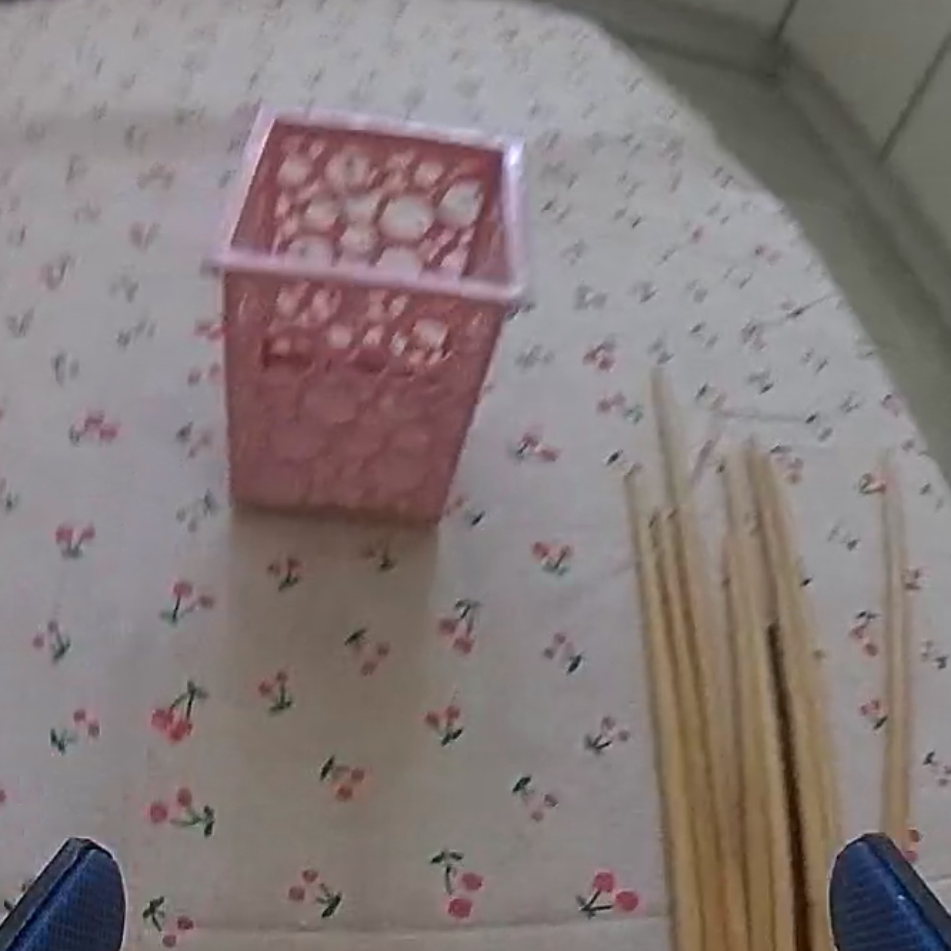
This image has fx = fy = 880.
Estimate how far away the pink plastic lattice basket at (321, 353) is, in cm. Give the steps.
True size ≈ 7.4 cm
Edge pixels: (224, 304), (499, 332)
Apparent size = √((499 − 224)² + (332 − 304)²) = 276 px
Depth = focal length × true size ÷ apparent size = 880 × 7.4 ÷ 276 = 23.6 cm
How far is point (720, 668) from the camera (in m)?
0.288
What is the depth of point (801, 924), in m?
0.247
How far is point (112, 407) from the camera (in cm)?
28.6
